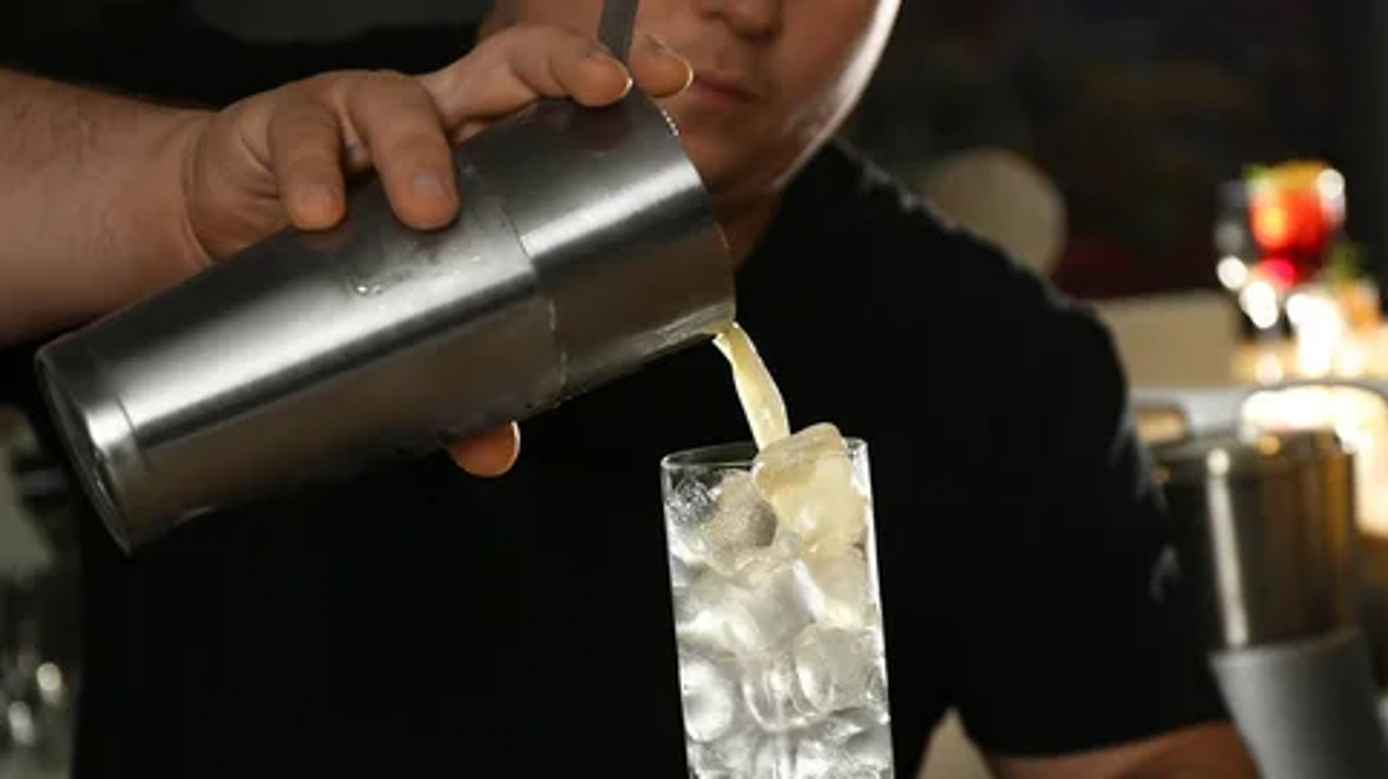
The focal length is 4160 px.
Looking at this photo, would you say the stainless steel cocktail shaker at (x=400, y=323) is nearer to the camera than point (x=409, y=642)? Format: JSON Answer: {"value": true}
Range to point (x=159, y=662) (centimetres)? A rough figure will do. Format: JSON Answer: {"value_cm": 221}
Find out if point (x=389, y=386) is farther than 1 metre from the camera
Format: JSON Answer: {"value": true}
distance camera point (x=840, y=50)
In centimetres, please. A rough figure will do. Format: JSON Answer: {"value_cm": 206}
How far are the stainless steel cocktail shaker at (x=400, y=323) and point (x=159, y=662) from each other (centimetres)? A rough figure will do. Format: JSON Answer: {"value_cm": 73}
